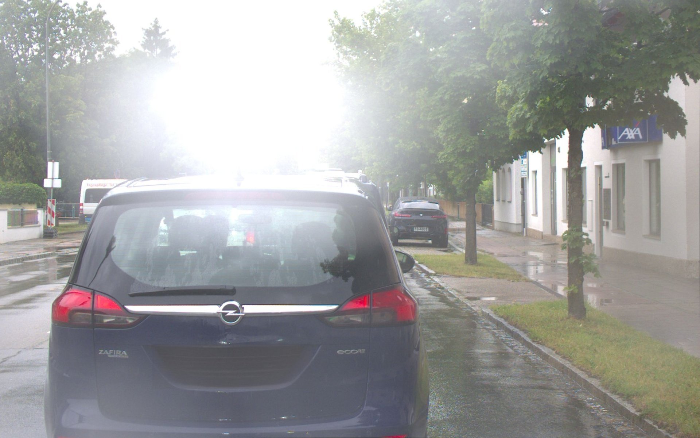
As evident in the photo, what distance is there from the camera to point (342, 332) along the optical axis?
536cm

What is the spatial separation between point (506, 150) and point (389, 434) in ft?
70.2

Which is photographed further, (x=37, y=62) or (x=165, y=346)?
(x=37, y=62)

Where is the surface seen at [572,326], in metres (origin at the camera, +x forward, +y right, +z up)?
(13.99, 2.52, -1.24)

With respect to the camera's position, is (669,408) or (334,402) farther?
(669,408)

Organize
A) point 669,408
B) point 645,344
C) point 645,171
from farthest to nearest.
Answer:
point 645,171
point 645,344
point 669,408

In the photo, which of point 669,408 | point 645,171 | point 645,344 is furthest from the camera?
point 645,171

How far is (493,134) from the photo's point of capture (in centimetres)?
2616

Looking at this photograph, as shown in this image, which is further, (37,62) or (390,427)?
(37,62)

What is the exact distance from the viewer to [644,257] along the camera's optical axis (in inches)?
1086

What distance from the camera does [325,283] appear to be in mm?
5341

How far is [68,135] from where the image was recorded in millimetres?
54230

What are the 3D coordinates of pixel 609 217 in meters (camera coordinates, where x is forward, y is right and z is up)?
(32.41, 6.79, -0.08)

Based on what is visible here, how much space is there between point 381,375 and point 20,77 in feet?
170

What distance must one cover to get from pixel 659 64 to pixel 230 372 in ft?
31.1

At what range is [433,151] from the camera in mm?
51993

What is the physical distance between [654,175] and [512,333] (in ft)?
42.1

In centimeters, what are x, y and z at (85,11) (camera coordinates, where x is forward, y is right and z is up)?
(5711, -1198, 919)

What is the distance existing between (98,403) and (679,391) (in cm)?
534

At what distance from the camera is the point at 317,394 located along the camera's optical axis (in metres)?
5.27

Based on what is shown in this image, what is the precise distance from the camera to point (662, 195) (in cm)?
2655

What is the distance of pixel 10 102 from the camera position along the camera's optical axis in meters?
53.1

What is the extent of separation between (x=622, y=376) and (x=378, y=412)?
17.2 ft
